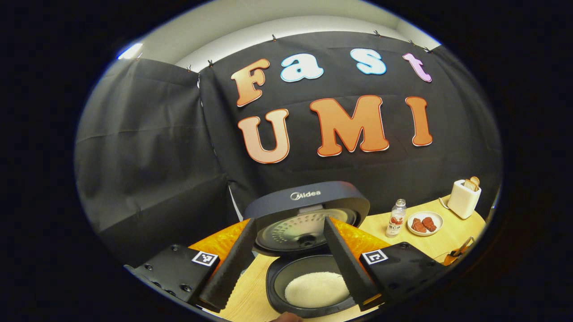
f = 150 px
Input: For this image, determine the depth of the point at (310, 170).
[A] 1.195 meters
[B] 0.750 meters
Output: [B] 0.750 meters
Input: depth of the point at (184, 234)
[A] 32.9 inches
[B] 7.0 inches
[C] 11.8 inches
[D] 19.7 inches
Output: [D] 19.7 inches
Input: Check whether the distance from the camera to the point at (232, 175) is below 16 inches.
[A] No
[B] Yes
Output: [A] No
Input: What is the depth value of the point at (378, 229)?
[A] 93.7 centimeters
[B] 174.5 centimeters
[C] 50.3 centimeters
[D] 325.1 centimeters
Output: [C] 50.3 centimeters
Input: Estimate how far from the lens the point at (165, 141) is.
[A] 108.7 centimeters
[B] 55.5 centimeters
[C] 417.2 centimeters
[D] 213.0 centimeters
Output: [B] 55.5 centimeters
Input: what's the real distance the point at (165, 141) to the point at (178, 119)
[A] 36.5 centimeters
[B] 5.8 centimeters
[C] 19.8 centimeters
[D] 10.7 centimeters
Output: [C] 19.8 centimeters
